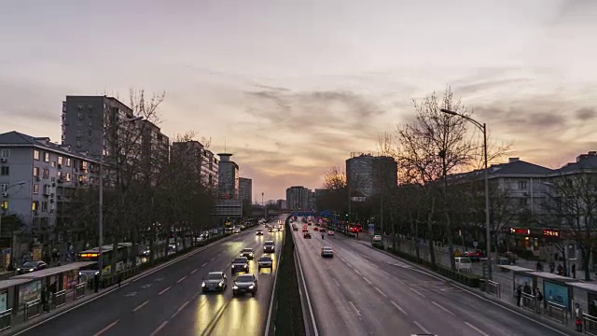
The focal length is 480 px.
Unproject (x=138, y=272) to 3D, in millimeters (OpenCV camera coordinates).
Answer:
(-14820, 9635, 44812)

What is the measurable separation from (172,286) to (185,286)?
1.08 m

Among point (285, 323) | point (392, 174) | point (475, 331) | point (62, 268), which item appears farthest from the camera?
point (392, 174)

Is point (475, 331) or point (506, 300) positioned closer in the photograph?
point (475, 331)

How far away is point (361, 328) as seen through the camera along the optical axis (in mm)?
22250

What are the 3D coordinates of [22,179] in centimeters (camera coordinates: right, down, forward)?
(-3992, 169, 7006)

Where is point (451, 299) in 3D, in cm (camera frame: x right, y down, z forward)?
(983, 845, 3119)

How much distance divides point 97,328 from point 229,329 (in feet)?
21.0

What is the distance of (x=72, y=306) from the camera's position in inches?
1130

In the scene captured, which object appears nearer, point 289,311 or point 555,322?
point 289,311

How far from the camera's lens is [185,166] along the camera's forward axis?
6338 cm

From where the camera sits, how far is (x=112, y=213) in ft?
152

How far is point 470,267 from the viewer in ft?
168

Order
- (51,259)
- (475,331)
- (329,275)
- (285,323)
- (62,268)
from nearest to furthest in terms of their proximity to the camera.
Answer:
(285,323)
(475,331)
(62,268)
(329,275)
(51,259)

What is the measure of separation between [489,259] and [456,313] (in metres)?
9.37

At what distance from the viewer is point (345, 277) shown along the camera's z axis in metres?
41.3

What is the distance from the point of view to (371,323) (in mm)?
23297

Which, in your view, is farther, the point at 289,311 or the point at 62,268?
the point at 62,268

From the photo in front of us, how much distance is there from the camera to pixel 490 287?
33.7 metres

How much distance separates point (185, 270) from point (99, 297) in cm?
1574

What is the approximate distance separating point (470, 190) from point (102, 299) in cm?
4699

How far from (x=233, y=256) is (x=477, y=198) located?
31.2 meters

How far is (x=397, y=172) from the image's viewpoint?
6619 cm
